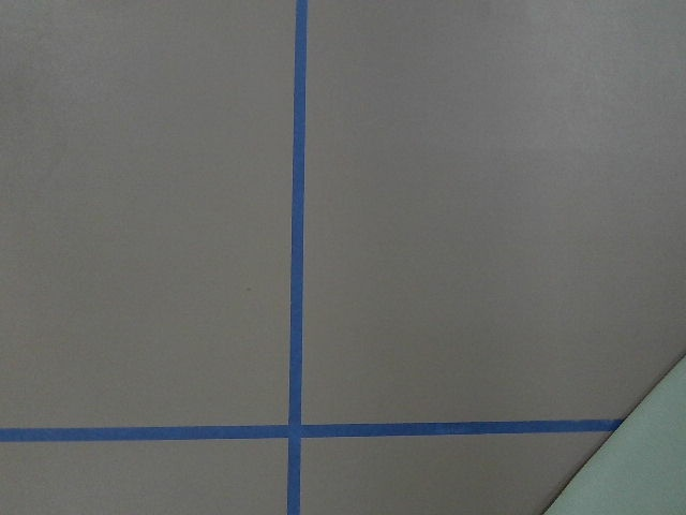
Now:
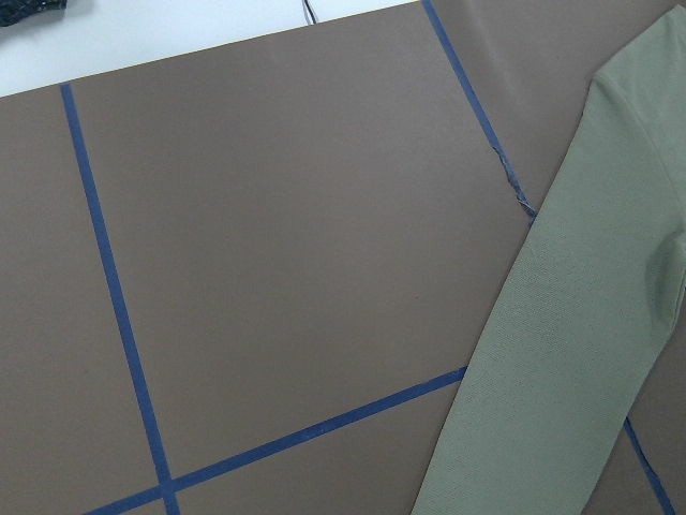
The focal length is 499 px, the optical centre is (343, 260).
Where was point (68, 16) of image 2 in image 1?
out of view
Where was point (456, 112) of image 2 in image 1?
out of view
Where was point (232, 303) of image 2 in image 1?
[407, 270]
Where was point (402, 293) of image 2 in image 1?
[581, 322]
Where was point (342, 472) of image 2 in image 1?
[464, 478]
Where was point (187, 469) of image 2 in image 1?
[318, 419]
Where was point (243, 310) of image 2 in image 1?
[416, 282]
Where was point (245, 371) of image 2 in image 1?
[400, 345]
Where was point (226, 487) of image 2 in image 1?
[350, 450]
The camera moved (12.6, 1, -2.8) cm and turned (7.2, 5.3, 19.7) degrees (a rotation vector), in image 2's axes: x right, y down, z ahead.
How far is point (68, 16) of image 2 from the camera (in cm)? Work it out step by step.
Same point in image 1: out of view, so can't triangulate
Depth ≈ 63.5 cm
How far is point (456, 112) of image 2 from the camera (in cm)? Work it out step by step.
Same point in image 1: out of view, so can't triangulate
Depth ≈ 53.5 cm
